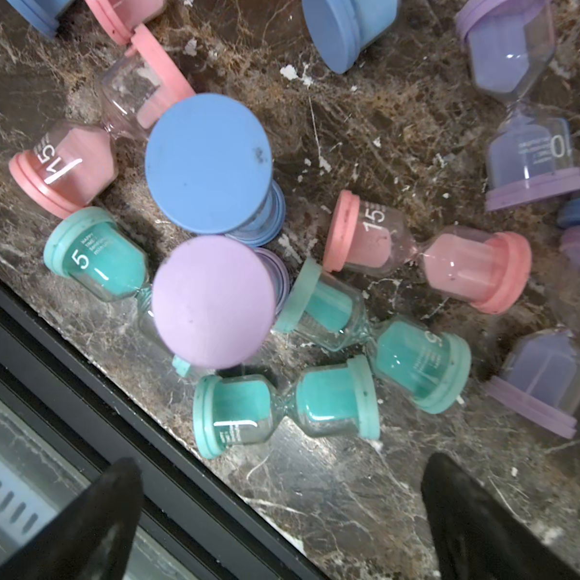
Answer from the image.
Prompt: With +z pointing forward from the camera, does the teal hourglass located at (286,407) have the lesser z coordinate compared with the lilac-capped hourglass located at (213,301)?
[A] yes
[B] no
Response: B

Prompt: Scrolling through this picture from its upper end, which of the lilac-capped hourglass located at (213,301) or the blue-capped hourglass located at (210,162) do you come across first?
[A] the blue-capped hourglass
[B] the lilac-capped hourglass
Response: A

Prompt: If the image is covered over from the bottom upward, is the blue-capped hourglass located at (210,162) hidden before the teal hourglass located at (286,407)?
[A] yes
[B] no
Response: B

